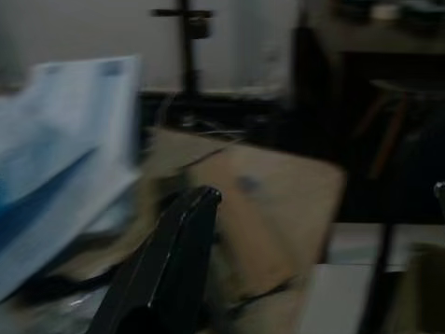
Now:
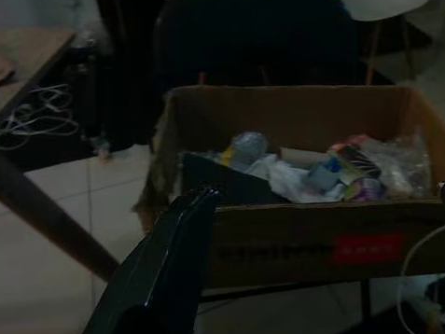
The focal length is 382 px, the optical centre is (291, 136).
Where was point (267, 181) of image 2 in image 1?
out of view
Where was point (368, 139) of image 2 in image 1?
out of view
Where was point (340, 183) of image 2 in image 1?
out of view
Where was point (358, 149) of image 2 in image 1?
out of view
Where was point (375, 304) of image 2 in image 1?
out of view
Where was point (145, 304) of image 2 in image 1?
on the gripper
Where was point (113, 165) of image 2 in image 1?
hidden
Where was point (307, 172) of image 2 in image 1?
out of view
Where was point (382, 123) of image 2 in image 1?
out of view
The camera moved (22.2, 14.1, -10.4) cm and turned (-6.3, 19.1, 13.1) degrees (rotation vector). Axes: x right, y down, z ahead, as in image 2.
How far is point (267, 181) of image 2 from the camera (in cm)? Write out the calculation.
Same point in image 1: out of view, so can't triangulate
Depth ≈ 64.3 cm
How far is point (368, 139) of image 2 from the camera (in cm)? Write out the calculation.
Same point in image 1: out of view, so can't triangulate
Depth ≈ 76.1 cm
